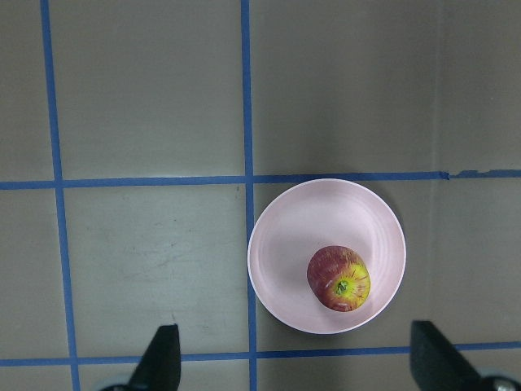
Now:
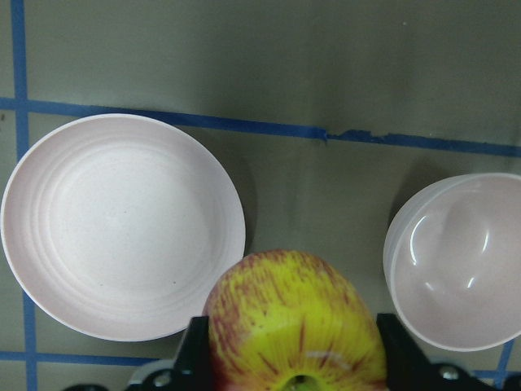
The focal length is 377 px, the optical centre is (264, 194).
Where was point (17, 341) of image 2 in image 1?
[244, 344]
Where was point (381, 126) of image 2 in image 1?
[484, 165]
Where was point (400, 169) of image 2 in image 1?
[501, 192]
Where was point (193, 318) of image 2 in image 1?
on the gripper
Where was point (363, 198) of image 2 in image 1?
[477, 216]
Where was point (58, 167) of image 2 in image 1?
[274, 217]
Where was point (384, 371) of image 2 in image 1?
on the gripper
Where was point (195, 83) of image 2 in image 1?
[359, 152]
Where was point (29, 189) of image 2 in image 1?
[257, 234]
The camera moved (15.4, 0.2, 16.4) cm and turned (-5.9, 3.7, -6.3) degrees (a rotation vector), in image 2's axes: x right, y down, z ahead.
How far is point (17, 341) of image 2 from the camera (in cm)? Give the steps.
Same point in image 1: (244, 344)
Lens distortion: small
Corrected for the turn = (244, 344) rotated by (5.9, -3.7, 6.3) degrees = (207, 297)
Parallax in x = 207 - 17 = 190 px
Pixels from centre = 207 - 264 = -57 px
Depth = (focal length * move right - pixels from centre * move ahead) / parallax = (377 * 15.4 - (-57) * 16.4) / 190 = (5805.8 - (-934.8)) / 190 = 6740.6 / 190 = 35.5 cm
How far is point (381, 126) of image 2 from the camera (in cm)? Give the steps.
Same point in image 1: (484, 165)
Lens distortion: small
Corrected for the turn = (484, 165) rotated by (5.9, -3.7, 6.3) degrees = (458, 150)
Parallax in x = 458 - 381 = 77 px
Pixels from centre = 458 - 264 = 194 px
Depth = (focal length * move right - pixels from centre * move ahead) / parallax = (377 * 15.4 - 194 * 16.4) / 77 = (5805.8 - 3181.6) / 77 = 2624.2 / 77 = 34.1 cm
